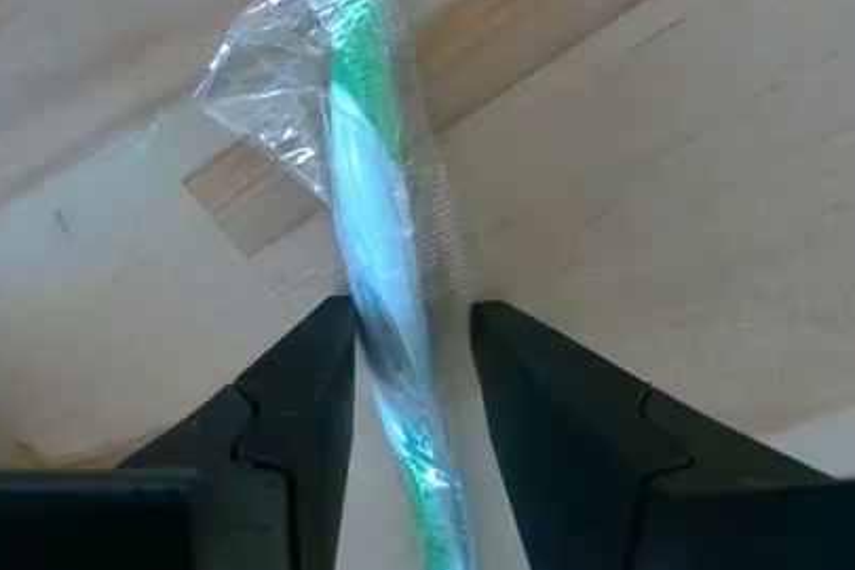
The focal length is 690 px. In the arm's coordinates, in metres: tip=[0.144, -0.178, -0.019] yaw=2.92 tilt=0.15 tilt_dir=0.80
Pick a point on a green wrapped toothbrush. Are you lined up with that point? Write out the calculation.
Green wrapped toothbrush: at (381, 229)
Going straight down, the gripper lands at: (416, 332)
Offset right in the image ≈ -0.005 m
Offset up in the image ≈ 0.024 m
Image right, in the arm's axes = (cos(yaw), sin(yaw)) = (cos(2.92), sin(2.92)) = (-0.976, 0.220)
Image up, in the arm's axes = (-sin(yaw), cos(yaw)) = (-0.220, -0.976)
Move = offset right × image right + offset up × image up = -0.005 × (-0.976, 0.220) + 0.024 × (-0.220, -0.976) = (0.000, -0.025) m
Goal = tip + move = (0.144, -0.178) + (0.000, -0.025) = (0.144, -0.203) m
Length of the move = √(0.000² + (-0.025)²) = 0.025 m
Lined up (within 0.02 m)? 0.025 ≥ 0.02, so no
